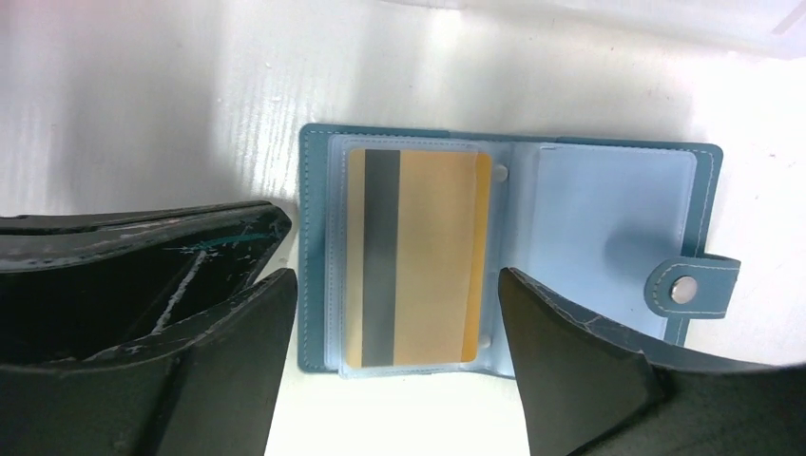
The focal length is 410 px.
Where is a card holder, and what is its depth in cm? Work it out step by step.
Position in the image: (434, 206)
Endpoints: (300, 250), (704, 254)
Size in pixels = √((704 - 300)² + (254 - 250)²) = 404 px
Physical size ≈ 15.7 cm
Depth = focal length × physical size / size in pixels = 410 × 15.7 / 404 = 15.9 cm
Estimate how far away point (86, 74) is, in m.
0.155
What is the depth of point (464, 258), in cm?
16.0
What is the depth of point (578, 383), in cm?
8.4
